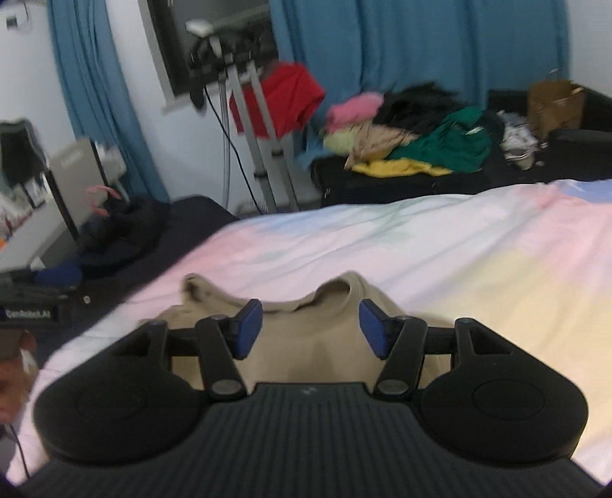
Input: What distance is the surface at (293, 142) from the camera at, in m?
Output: 1.234 m from the camera.
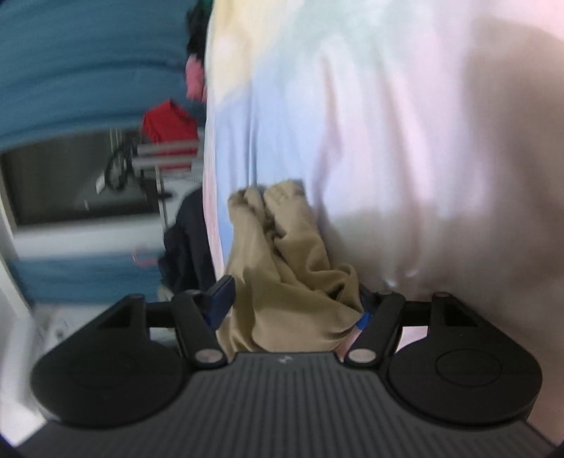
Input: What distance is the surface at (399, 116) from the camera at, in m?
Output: 0.110 m from the camera.
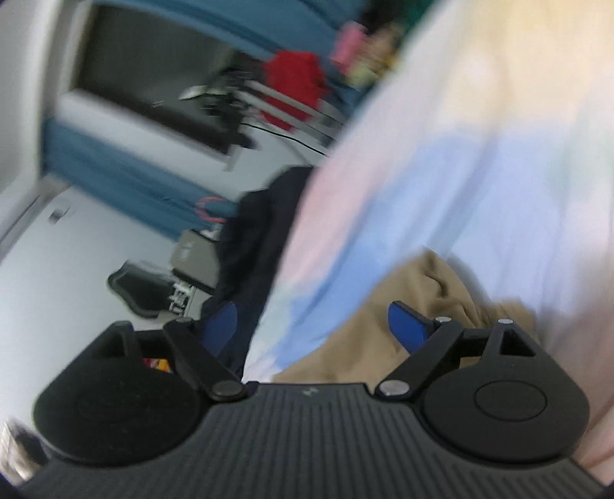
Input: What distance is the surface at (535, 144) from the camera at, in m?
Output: 0.177 m from the camera.
